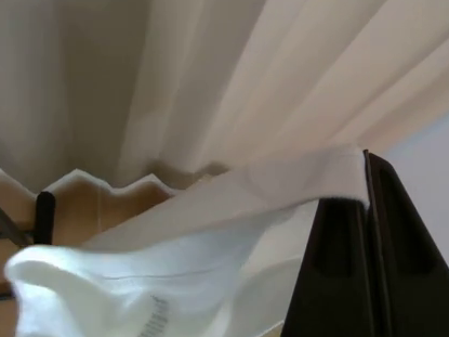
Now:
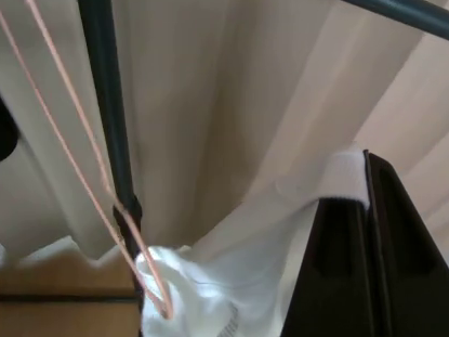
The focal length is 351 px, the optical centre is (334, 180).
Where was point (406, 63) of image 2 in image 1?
out of view
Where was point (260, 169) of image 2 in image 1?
[143, 77]
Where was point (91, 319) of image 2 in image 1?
out of view
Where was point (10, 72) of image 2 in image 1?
out of view
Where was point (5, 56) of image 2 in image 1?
out of view
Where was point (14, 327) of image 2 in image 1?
out of view
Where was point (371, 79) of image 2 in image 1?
out of view
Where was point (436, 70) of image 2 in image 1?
out of view
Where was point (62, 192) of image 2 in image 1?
out of view
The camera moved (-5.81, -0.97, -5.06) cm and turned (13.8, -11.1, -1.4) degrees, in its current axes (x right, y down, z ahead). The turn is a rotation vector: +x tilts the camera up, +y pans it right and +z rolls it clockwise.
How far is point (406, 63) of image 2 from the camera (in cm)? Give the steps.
Match in image 1: out of view, so can't triangulate
Estimated depth ≈ 55.3 cm
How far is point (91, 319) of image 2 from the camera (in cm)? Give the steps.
Match in image 1: out of view, so can't triangulate
Estimated depth ≈ 100.6 cm
